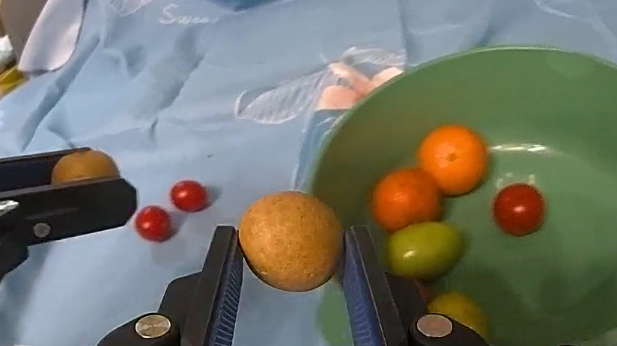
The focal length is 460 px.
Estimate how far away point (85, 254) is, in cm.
35.2
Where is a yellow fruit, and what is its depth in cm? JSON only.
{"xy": [293, 237], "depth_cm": 10.7}
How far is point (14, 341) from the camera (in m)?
0.29
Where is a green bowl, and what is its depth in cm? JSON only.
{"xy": [613, 160], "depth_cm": 23.1}
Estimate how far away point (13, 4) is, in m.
0.72
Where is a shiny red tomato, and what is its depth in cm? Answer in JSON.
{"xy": [151, 223], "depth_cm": 33.1}
